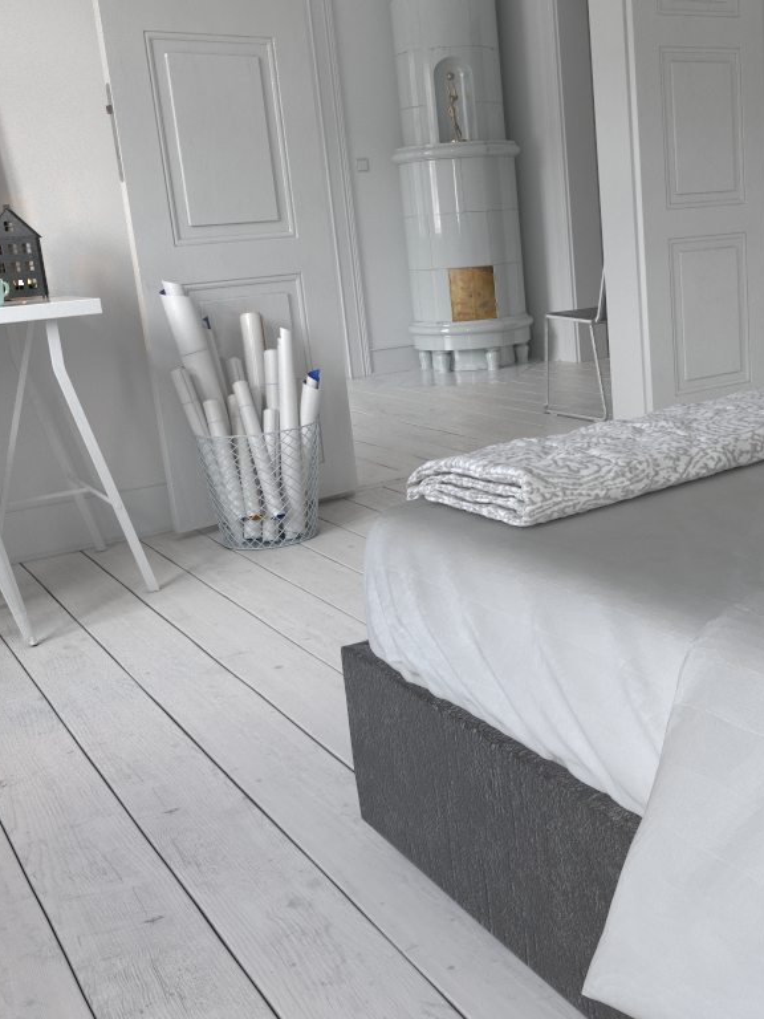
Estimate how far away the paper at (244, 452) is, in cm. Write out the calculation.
Edges: (233, 394), (253, 523)
True span: about 39.1 cm
Span in the image = sqrt((253 - 233)^2 + (523 - 394)^2) = 131 px
Focal length: about 1180 px
Depth = focal length * true span / span in the image = 1180 * 39.1 / 131 = 352.2 cm
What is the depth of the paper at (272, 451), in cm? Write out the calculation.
Edges: (269, 408), (274, 541)
True span: about 40.2 cm
Span in the image = sqrt((274 - 269)^2 + (541 - 408)^2) = 133 px
Depth = focal length * true span / span in the image = 1180 * 40.2 / 133 = 356.7 cm
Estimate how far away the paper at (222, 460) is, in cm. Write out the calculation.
Edges: (212, 398), (241, 525)
True span: about 38.4 cm
Span in the image = sqrt((241 - 212)^2 + (525 - 398)^2) = 130 px
Depth = focal length * true span / span in the image = 1180 * 38.4 / 130 = 348.6 cm
